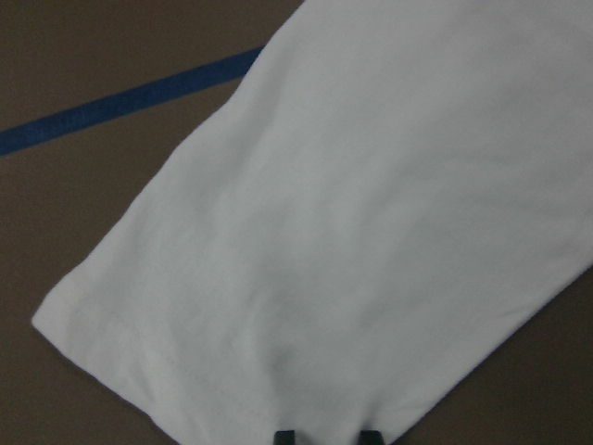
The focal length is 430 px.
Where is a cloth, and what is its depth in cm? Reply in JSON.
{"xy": [380, 208], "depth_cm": 16.4}
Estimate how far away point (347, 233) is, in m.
0.163
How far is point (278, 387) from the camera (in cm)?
15.4
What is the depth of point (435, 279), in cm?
16.0
